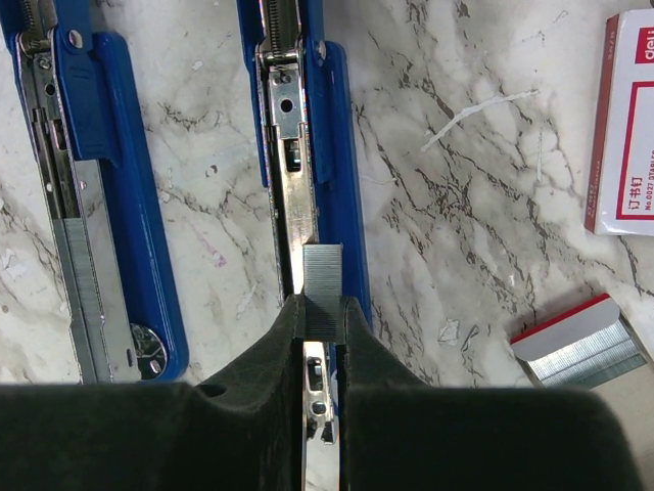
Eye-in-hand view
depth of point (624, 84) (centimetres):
13
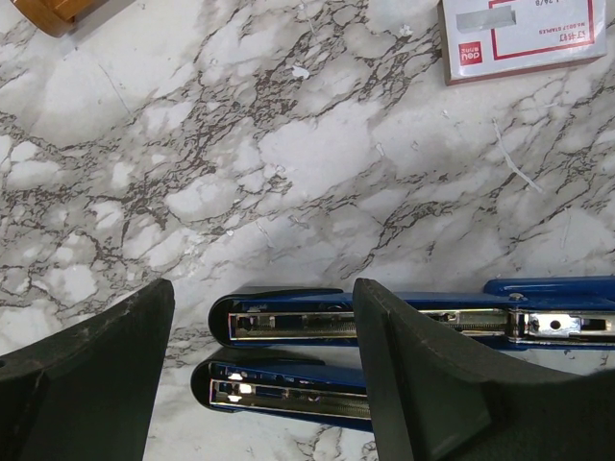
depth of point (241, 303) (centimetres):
20
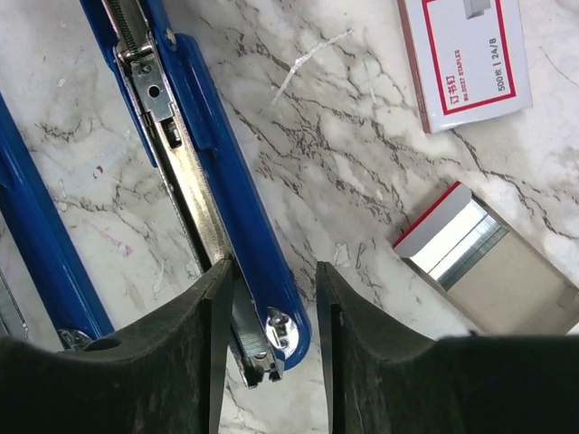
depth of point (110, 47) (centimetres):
14
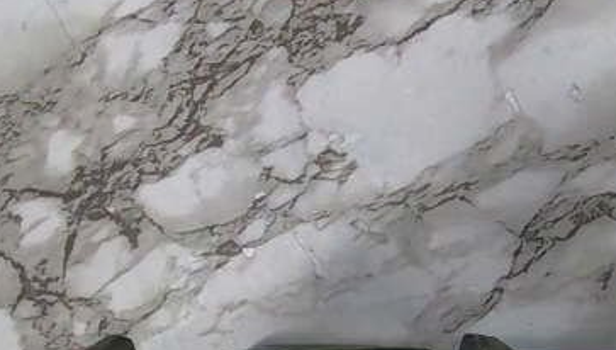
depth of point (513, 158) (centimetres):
21
